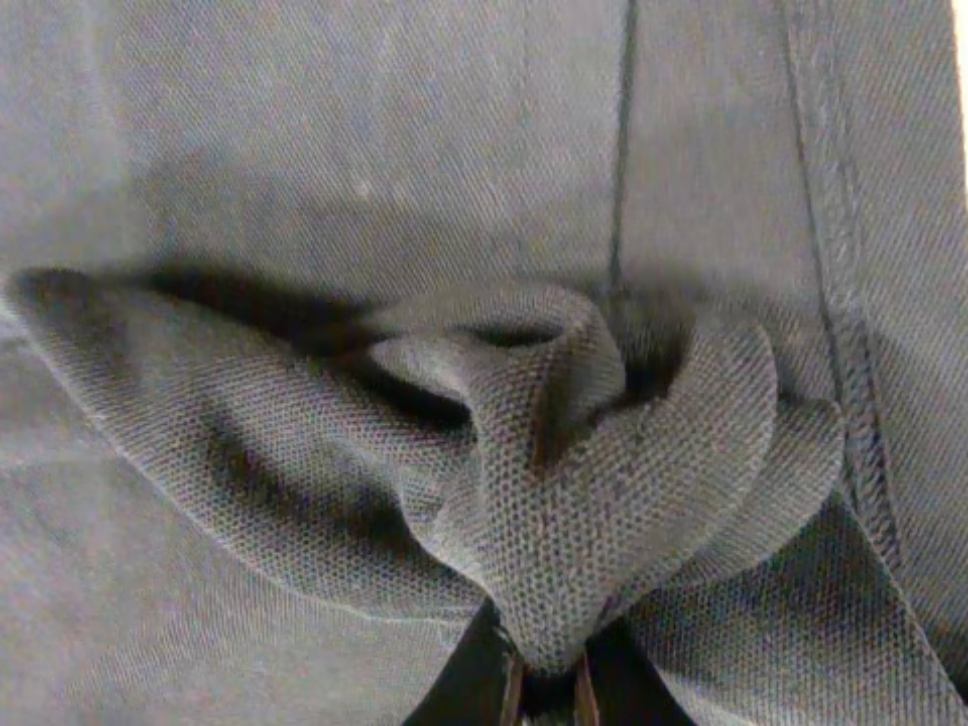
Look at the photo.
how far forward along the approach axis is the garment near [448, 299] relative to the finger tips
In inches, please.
1 in

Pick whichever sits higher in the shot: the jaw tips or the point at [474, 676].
The jaw tips

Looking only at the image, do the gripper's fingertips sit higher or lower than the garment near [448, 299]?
Lower

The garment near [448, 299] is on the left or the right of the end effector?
Left

